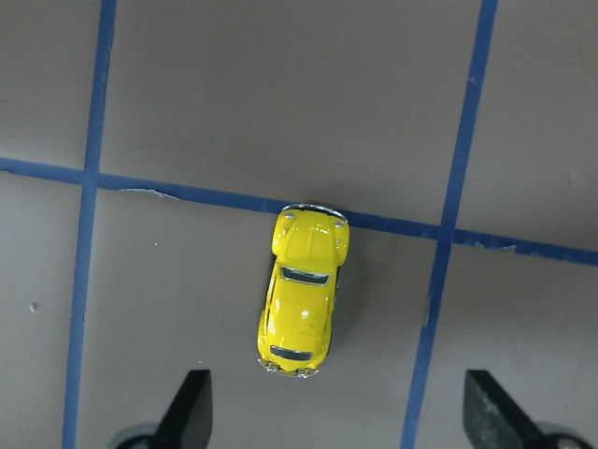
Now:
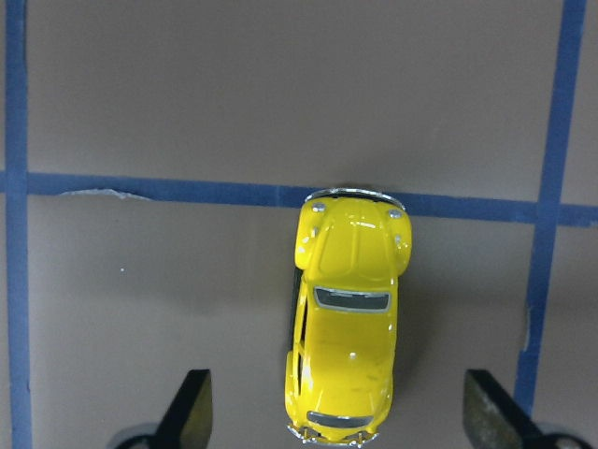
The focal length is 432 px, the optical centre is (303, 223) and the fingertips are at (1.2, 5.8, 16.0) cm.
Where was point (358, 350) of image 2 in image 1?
[305, 308]
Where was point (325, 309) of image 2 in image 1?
[287, 280]
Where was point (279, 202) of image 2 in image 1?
[265, 209]
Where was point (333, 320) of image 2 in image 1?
[291, 288]
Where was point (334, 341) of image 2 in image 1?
[290, 301]
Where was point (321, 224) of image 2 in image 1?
[290, 226]
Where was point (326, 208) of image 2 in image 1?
[294, 216]
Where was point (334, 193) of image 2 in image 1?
[301, 207]
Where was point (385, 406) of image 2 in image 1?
[323, 350]
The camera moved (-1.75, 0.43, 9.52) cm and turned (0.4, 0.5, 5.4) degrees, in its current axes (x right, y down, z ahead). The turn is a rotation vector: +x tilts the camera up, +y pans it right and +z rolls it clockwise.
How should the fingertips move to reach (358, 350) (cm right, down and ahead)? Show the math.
Match in image 1: (305, 308)
Lens distortion: small
Corrected for the turn = (305, 308) rotated by (-0.4, -0.5, -5.4) degrees = (309, 311)
Disparity in x = 309 - 358 = -49 px
Pixels from centre = 309 - 303 = 6 px
Depth = (focal length * move right - pixels from centre * move ahead) / disparity = (432 * (-1.75) - 6 * 9.52) / (-49) = (-756 - 57.12) / (-49) = -813.12 / (-49) = 16.6 cm
Right of the camera = (x - centre x) * depth / focal length = (358 - 303) * 16.6 / 432 = 2.1 cm
Down from the camera = (y - centre y) * depth / focal length = (350 - 223) * 16.6 / 432 = 4.9 cm
Offset = (right, down, depth) - fingertips = (2.1, 4.9, 16.6) - (1.2, 5.8, 16.0) = (0.9, -0.9, 0.6) cm
Between the fingers? maybe
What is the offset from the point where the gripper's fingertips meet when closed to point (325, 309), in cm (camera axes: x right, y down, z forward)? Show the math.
Match in image 1: (287, 280)
Lens distortion: small
Corrected for the turn = (287, 280) rotated by (-0.4, -0.5, -5.4) degrees = (289, 285)
Disparity in x = 289 - 325 = -36 px
Pixels from centre = 289 - 303 = -14 px
Depth = (focal length * move right - pixels from centre * move ahead) / disparity = (432 * (-1.75) - (-14) * 9.52) / (-36) = (-756 - (-133.28)) / (-36) = -622.72 / (-36) = 17.3 cm
Right of the camera = (x - centre x) * depth / focal length = (325 - 303) * 17.3 / 432 = 0.9 cm
Down from the camera = (y - centre y) * depth / focal length = (309 - 223) * 17.3 / 432 = 3.4 cm
Offset = (right, down, depth) - fingertips = (0.9, 3.4, 17.3) - (1.2, 5.8, 16.0) = (-0.3, -2.4, 1.3) cm
Between the fingers? no
